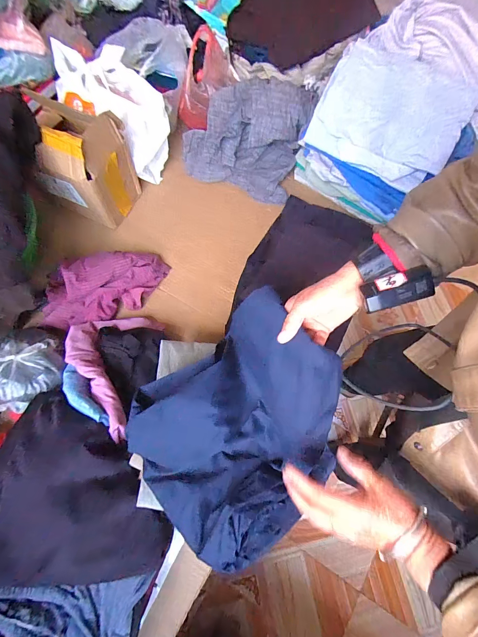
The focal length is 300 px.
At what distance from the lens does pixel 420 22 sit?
2.366 feet

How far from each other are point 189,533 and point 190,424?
148mm

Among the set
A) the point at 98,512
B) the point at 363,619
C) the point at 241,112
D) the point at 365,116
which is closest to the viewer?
the point at 98,512

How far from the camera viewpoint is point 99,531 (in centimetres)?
45.3

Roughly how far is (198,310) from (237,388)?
0.288m

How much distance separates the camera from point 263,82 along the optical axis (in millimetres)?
736

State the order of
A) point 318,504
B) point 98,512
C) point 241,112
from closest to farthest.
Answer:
point 318,504 → point 98,512 → point 241,112

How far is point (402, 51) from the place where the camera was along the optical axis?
69.4cm

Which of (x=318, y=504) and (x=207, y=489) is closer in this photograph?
(x=318, y=504)

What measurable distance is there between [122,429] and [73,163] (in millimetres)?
516

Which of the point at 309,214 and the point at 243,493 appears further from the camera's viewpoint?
the point at 309,214

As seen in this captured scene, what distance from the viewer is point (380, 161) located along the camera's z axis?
2.132 feet

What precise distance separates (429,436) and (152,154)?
82.5cm

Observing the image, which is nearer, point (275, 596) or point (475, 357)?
point (475, 357)

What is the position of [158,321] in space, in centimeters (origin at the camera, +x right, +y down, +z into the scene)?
(-18.3, 0.6, 68.8)

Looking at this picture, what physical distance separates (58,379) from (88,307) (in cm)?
17.3

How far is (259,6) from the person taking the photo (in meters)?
0.830

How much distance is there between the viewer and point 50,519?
1.436 ft

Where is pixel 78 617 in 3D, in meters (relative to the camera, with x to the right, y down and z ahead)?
(-0.227, 0.422, 0.428)

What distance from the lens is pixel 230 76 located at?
80.2 cm

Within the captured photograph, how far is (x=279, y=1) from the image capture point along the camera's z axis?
84.3cm

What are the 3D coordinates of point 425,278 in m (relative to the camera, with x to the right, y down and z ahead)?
(0.190, -0.040, 0.308)

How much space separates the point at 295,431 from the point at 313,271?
43.4 cm
